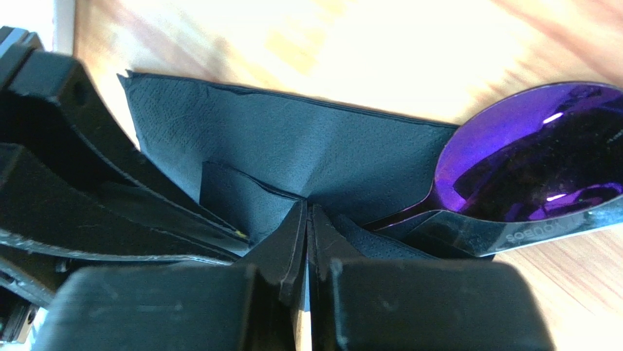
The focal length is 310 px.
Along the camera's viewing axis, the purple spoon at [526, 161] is 9.5 cm out.
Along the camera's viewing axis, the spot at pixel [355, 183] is 13.3 cm out.
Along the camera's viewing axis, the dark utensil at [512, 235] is 10.6 cm out.
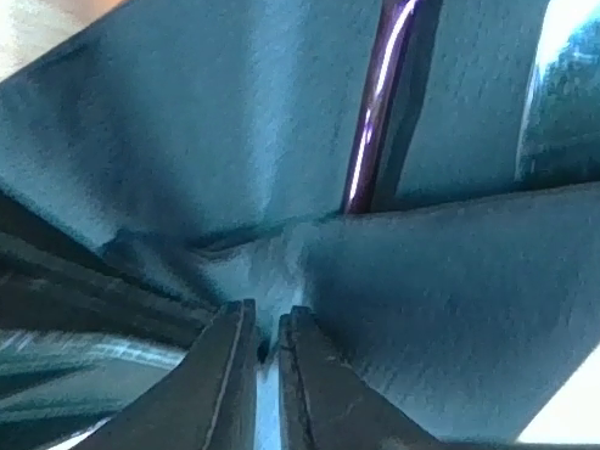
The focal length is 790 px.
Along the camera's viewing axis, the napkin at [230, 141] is 14.8 cm out.
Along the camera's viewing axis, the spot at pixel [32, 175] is 17.7 cm out.
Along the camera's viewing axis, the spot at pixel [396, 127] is 12.8 cm out.
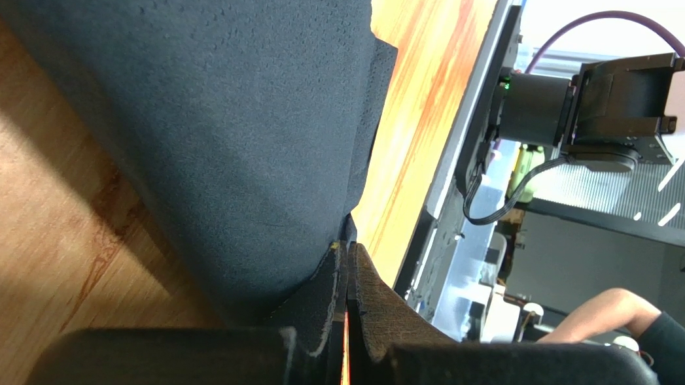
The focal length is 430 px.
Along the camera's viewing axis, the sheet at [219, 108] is 7.4 cm out.
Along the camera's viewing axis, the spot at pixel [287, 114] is 9.4 cm out.
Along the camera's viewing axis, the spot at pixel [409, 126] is 21.8 cm out.
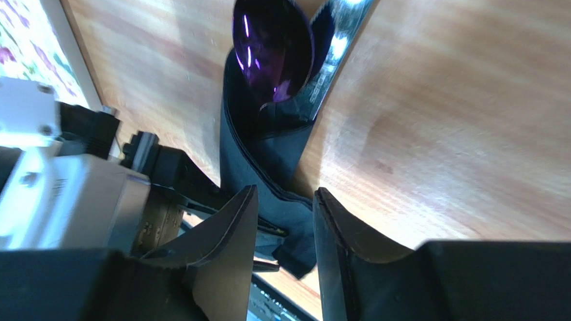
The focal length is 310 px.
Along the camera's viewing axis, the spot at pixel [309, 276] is 28.4 cm out.
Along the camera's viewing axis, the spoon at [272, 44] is 12.2 cm out.
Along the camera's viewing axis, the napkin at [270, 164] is 19.2 cm out.
